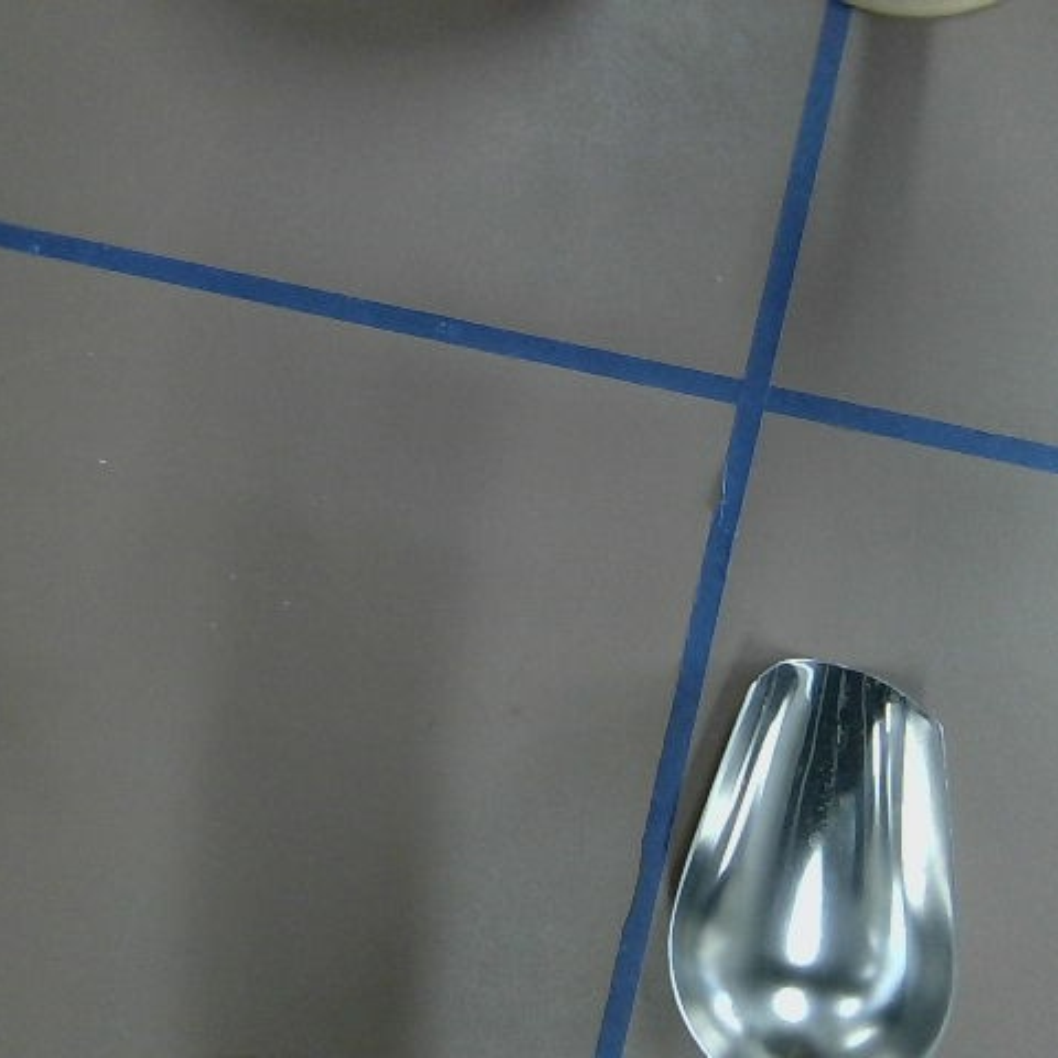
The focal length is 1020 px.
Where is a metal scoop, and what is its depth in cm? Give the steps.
Pixel: (810, 946)
Edge pixels: (688, 859), (948, 859)
Span in pixels = 948 - 688 = 260 px
True span ≈ 9.3 cm
Depth = focal length · true span / span in pixels = 1020 · 9.3 / 260 = 36.5 cm
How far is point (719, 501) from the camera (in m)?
0.393
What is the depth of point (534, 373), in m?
0.397
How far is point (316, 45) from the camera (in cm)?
40.5
